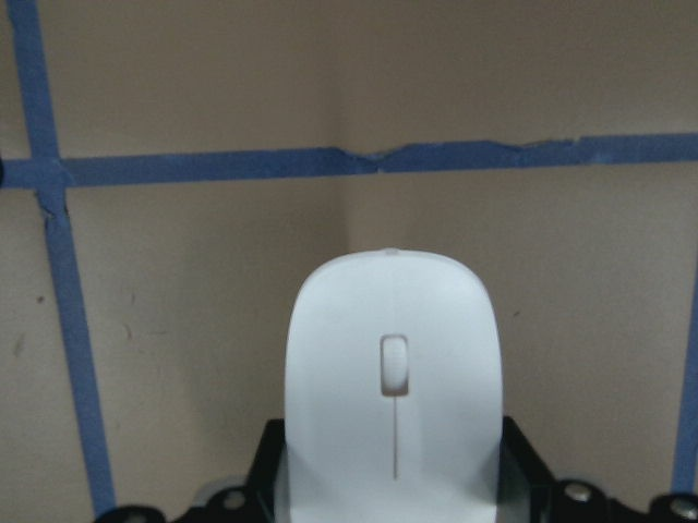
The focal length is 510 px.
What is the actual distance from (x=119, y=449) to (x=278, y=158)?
132 mm

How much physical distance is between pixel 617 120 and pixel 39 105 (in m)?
0.201

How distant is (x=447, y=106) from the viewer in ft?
0.579

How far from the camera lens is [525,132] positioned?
179mm

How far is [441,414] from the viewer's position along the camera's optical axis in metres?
0.133

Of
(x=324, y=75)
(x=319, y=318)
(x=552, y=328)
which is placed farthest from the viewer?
(x=552, y=328)

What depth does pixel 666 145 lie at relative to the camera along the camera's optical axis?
0.181 m

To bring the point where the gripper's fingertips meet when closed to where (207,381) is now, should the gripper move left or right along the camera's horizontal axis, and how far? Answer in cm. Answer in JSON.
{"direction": "left", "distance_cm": 6.7}

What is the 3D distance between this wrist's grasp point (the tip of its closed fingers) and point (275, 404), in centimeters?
5.7

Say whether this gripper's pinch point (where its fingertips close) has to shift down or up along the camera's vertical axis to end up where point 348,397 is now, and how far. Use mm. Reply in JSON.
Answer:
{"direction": "up", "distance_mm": 22}

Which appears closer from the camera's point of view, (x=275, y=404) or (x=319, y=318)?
(x=319, y=318)

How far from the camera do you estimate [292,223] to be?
0.184 metres

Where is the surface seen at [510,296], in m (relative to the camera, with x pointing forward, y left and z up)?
(0.192, -0.060, -0.013)

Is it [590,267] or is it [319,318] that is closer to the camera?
[319,318]

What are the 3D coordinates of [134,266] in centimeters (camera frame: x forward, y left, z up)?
(18.6, 7.9, -0.2)

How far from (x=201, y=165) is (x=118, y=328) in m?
0.070

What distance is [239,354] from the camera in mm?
195

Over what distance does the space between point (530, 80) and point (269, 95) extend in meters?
0.090

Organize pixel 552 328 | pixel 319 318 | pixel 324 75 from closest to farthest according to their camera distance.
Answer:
pixel 319 318 < pixel 324 75 < pixel 552 328

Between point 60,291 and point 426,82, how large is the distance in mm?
153

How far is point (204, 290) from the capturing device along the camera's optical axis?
7.43 inches

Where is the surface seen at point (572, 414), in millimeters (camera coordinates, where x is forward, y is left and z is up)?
(203, -89, -61)

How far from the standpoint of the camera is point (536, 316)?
194 millimetres

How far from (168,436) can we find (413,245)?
123mm

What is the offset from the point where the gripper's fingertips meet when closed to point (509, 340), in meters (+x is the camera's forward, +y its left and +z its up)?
(0.036, -0.049, 0.027)

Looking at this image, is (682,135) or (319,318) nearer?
(319,318)

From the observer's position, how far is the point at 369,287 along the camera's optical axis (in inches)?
5.25
